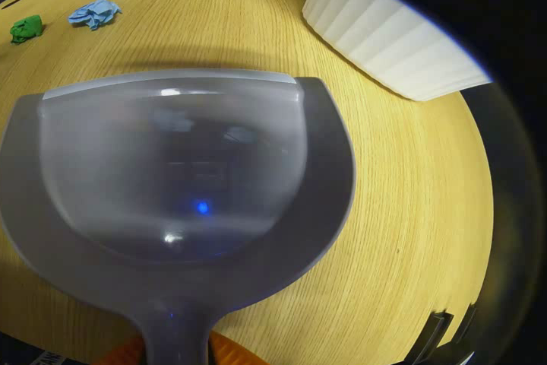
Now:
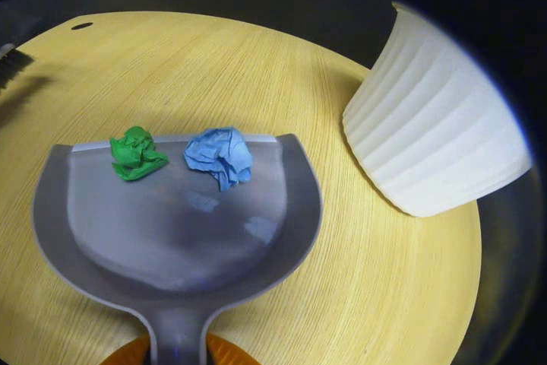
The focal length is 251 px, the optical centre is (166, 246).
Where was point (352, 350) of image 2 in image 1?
[380, 248]
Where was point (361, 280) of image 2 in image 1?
[370, 167]
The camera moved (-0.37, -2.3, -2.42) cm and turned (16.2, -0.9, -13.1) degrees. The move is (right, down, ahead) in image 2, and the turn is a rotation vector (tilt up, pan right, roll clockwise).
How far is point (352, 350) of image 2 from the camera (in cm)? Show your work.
In image 1: (380, 248)
Lens distortion: too large to triangulate
Depth ≈ 13.6 cm
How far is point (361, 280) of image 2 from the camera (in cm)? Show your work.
In image 1: (370, 167)
Lens distortion: too large to triangulate
Depth ≈ 15.1 cm
